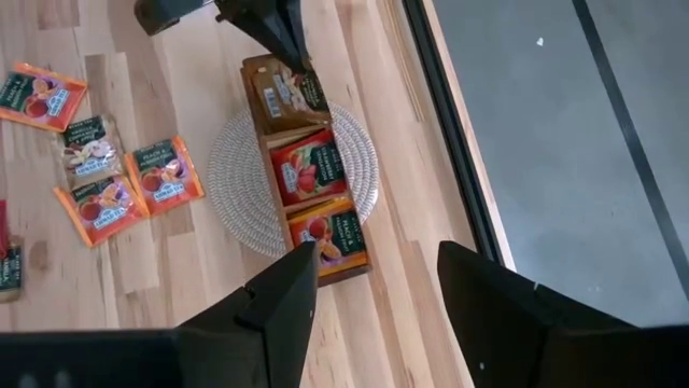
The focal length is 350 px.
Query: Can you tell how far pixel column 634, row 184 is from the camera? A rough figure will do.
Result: 59 in.
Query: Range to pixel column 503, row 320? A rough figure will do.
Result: 3 in.
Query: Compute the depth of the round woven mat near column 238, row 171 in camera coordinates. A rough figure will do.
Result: 16 in.
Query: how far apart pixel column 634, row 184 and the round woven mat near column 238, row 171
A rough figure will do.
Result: 69 in.
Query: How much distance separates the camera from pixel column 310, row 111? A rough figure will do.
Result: 14 in.
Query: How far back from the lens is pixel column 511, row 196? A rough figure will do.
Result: 55 in.
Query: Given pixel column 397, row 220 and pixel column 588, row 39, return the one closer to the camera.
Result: Pixel column 397, row 220.
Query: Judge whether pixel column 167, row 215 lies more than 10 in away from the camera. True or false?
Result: True.
